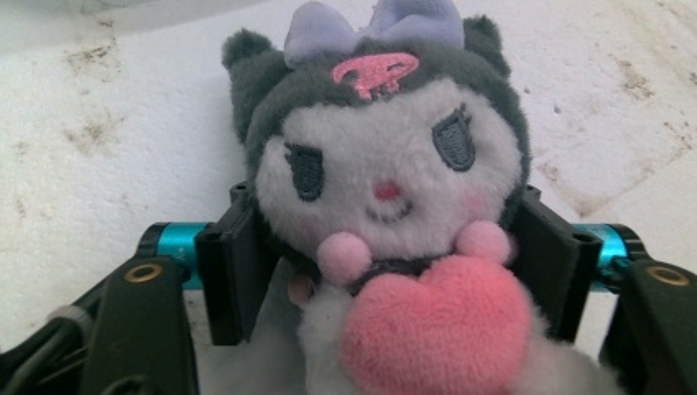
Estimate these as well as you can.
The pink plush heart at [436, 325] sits 55 mm from the camera.
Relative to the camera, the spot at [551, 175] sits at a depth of 131 mm.
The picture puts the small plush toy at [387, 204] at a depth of 71 mm.
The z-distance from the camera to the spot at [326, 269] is 70 mm.
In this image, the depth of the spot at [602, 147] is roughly 139 mm.
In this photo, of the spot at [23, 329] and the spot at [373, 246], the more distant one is the spot at [23, 329].
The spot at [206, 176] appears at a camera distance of 120 mm.
